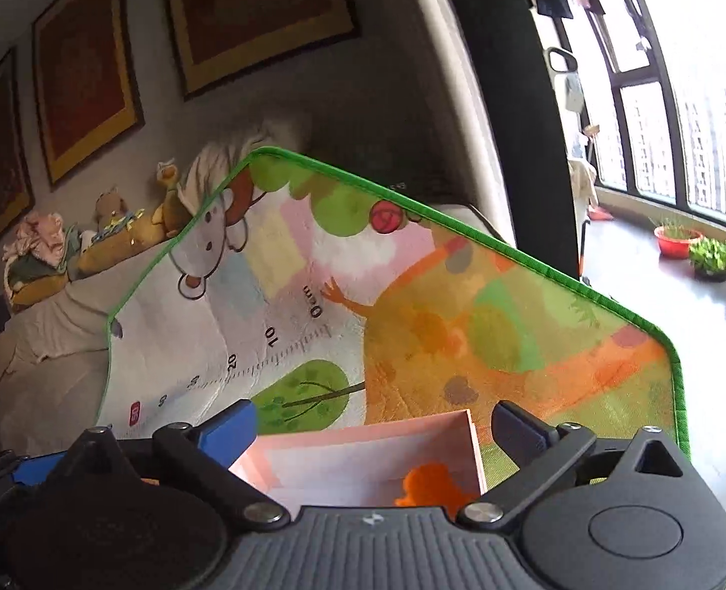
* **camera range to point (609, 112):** 93.4 inches
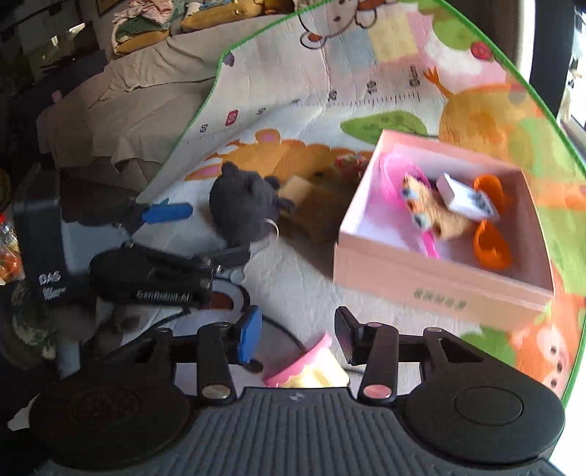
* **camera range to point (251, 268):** 10.9 inches
